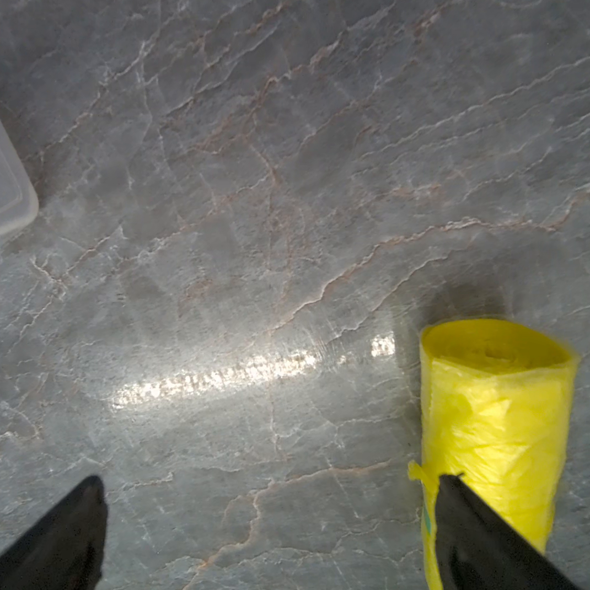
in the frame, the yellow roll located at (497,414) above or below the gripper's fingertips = above
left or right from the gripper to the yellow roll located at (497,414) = right
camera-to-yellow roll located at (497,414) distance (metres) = 0.126
